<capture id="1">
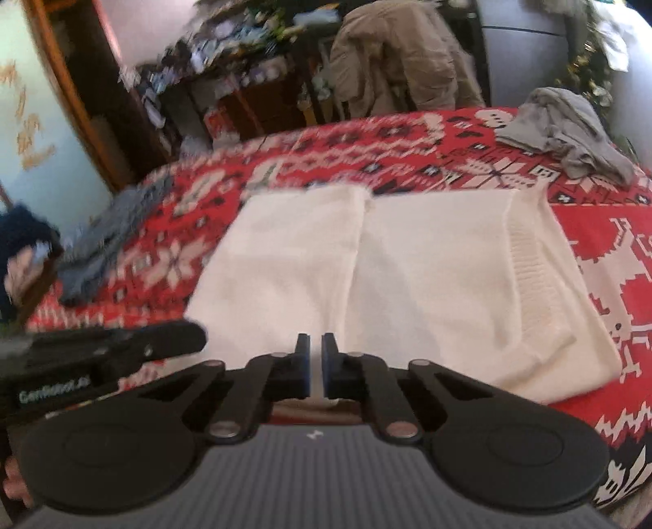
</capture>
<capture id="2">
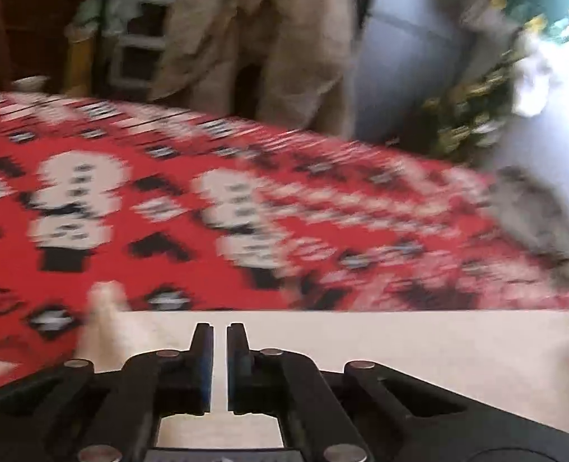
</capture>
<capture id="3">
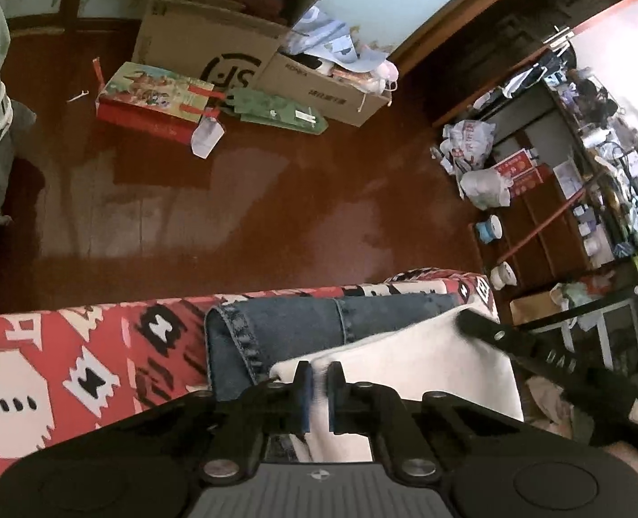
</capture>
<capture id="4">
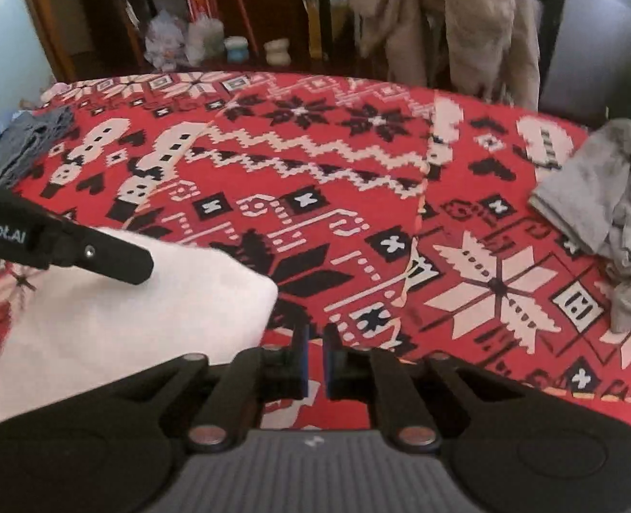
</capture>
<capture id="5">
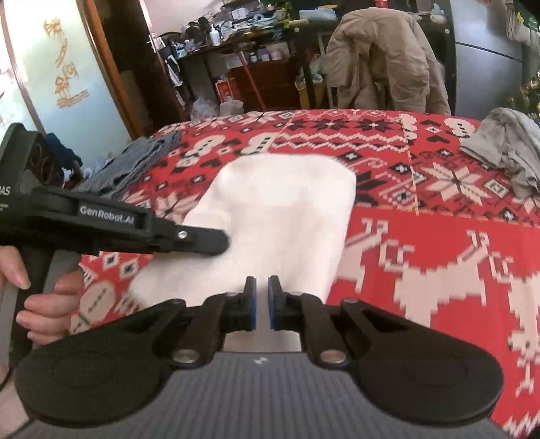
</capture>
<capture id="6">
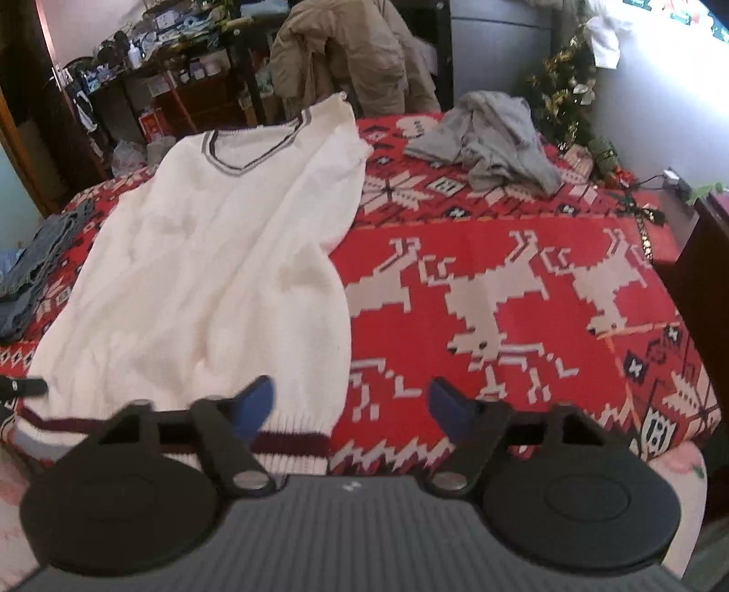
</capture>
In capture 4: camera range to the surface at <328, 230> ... 0.249 m.
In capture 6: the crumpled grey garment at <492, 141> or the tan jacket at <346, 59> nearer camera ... The crumpled grey garment.
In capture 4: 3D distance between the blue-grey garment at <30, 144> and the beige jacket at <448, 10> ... 0.942 m.
